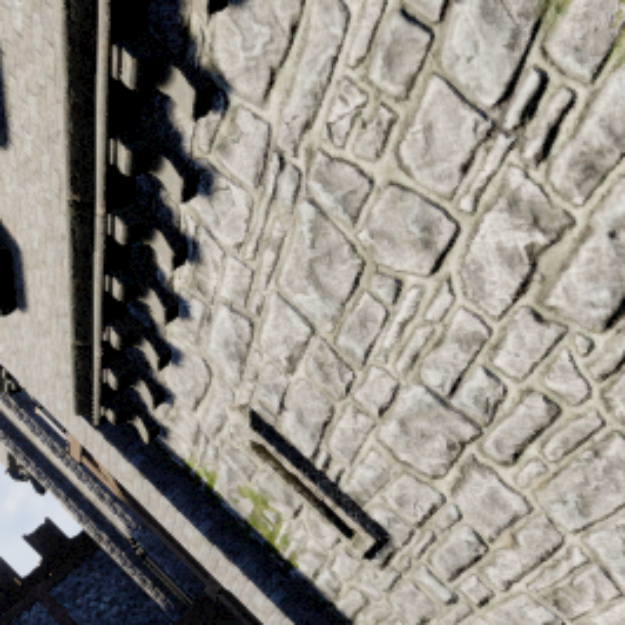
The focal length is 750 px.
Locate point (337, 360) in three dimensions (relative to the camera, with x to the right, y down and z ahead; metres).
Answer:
(0.24, 0.51, 7.52)

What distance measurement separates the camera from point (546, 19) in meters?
4.59

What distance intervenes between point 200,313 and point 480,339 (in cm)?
376

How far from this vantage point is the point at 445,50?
5.11 meters

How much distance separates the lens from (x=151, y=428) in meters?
11.2

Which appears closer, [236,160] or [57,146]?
[236,160]

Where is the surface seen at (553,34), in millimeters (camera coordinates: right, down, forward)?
(1406, -1601, 4599)

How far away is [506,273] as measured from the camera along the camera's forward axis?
18.5 ft

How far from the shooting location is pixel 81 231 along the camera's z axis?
28.4ft

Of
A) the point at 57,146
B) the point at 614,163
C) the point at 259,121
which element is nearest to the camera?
the point at 614,163

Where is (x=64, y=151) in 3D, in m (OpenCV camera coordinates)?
(-2.51, -1.58, 7.80)

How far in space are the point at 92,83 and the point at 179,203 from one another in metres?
1.31

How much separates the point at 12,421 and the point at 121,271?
16669 millimetres

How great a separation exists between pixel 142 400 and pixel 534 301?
23.2ft

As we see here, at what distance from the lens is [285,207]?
690cm

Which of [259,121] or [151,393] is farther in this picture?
[151,393]

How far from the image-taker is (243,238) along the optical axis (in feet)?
24.7

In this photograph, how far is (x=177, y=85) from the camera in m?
6.82

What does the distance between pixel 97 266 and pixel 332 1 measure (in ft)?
15.1

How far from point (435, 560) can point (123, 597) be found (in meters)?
19.2

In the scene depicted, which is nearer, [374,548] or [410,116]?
[410,116]

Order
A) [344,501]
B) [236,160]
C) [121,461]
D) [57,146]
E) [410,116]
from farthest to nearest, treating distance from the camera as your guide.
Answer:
[121,461] → [344,501] → [57,146] → [236,160] → [410,116]

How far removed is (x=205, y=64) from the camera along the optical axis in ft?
21.9
